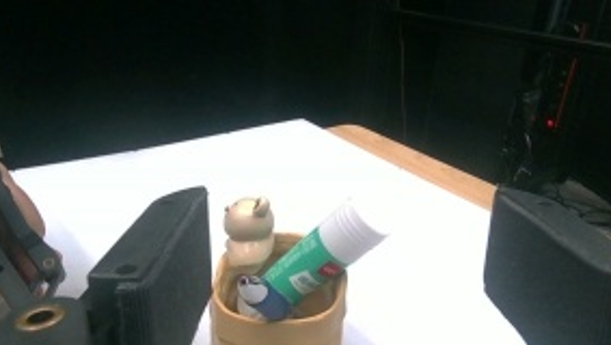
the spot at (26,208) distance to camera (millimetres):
260
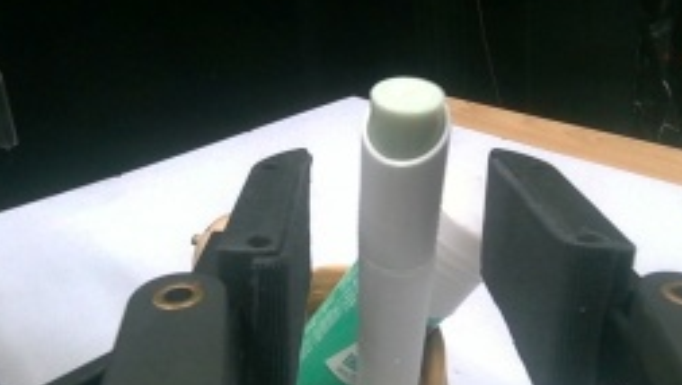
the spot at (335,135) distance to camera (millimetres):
518
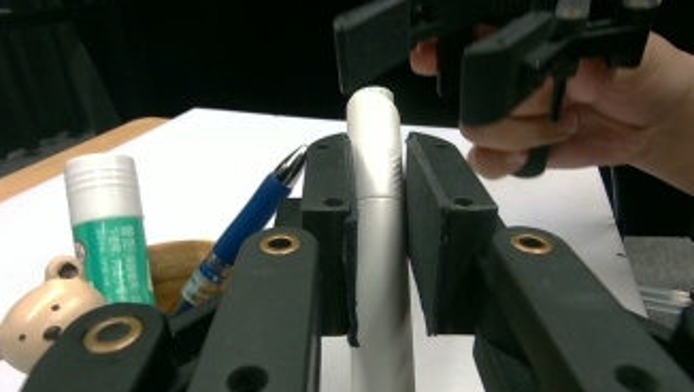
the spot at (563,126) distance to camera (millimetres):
211
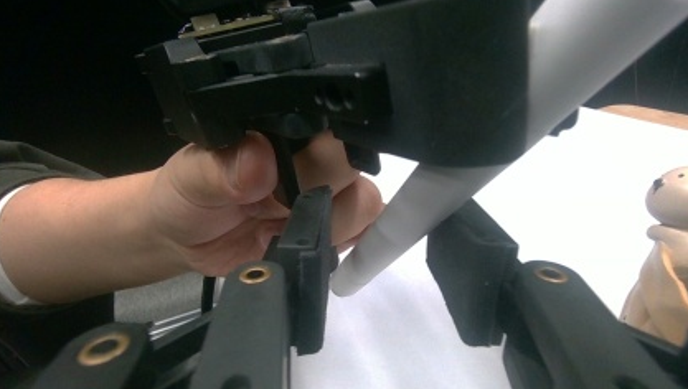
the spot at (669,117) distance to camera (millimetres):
474
